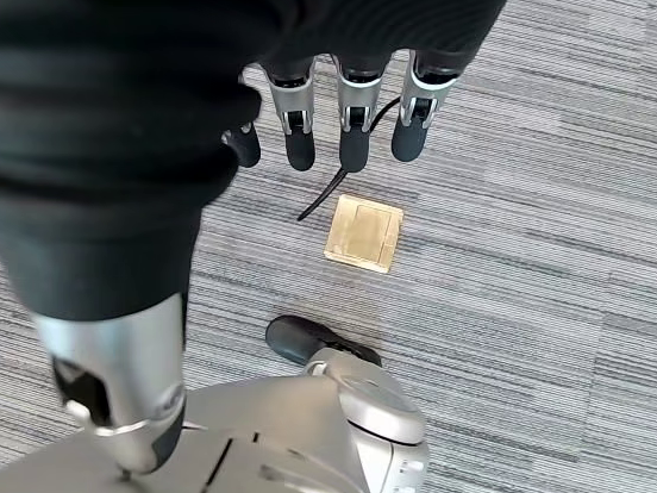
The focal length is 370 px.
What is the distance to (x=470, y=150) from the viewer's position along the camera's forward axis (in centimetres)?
62.1

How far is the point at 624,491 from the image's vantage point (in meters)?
0.57

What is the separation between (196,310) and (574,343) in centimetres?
58.8

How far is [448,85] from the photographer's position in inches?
5.49

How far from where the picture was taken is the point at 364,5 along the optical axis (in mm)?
68

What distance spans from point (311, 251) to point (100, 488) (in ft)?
1.70

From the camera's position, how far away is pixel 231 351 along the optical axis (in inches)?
22.74

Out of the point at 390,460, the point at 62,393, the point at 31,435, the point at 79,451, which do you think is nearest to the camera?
the point at 62,393

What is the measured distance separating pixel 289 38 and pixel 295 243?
53.4 centimetres

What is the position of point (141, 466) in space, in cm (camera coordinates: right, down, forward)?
(-4.0, 4.6, 7.8)

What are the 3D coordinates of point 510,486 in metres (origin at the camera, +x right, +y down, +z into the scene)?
(0.275, 0.364, 0.569)

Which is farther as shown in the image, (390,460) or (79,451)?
(390,460)

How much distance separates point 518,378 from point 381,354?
21.3 centimetres

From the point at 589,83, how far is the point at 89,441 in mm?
801

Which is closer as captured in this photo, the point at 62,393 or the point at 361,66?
the point at 62,393

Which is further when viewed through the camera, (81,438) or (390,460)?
(390,460)

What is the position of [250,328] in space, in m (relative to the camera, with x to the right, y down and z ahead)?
(-0.122, 0.128, 0.582)

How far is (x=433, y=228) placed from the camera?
60.5 centimetres

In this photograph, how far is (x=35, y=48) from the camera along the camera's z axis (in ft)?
0.12

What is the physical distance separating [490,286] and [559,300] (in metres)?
0.11

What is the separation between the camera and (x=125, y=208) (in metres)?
0.05

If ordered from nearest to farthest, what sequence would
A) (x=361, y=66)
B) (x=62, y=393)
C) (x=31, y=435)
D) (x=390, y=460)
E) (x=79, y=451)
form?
(x=62, y=393) < (x=79, y=451) < (x=361, y=66) < (x=390, y=460) < (x=31, y=435)

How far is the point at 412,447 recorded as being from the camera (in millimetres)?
288
